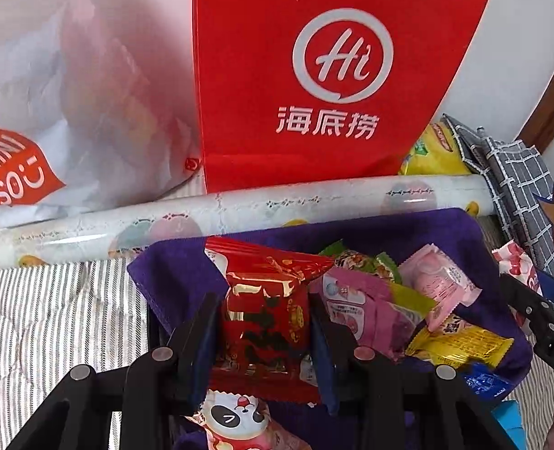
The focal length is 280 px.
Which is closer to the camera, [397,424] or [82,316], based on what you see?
[397,424]

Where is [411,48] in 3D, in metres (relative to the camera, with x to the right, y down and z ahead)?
(0.111, -0.143, 0.175)

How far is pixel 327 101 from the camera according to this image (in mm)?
216

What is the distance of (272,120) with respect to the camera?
22.5cm

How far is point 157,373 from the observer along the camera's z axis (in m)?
0.063

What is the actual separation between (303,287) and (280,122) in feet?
0.551

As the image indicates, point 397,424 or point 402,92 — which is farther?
point 402,92

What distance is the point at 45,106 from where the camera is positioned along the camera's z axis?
0.393ft

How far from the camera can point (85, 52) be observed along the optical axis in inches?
5.01

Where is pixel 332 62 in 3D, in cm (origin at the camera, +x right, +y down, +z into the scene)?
(4.4, -12.4, 18.6)

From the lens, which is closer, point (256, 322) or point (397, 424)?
point (397, 424)

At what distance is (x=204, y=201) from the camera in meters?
0.221

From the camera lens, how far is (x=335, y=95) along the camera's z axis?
21.1cm

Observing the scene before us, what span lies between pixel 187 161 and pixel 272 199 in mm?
121

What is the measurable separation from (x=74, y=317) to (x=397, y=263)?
0.300 meters

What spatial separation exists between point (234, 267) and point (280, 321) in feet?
0.087

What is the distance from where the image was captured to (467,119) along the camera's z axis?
396 millimetres
